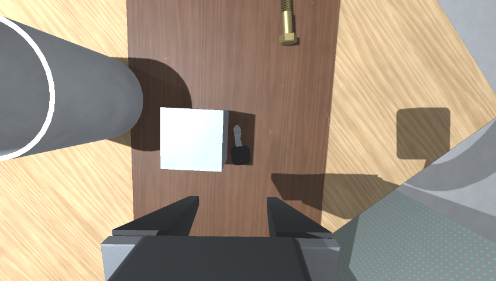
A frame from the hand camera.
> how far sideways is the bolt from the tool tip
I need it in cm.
It comes to 4.6 centimetres to the right.
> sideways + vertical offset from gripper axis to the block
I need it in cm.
3.8 centimetres to the left and 2.8 centimetres up, roughly.
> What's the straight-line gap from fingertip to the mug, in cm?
I estimate 12.4 centimetres.
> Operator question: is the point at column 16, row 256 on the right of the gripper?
no
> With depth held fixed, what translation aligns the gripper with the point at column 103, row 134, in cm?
Slide 12.2 centimetres to the left and 3.0 centimetres up.
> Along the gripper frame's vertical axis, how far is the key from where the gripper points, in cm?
0.7 centimetres up in the tool frame.
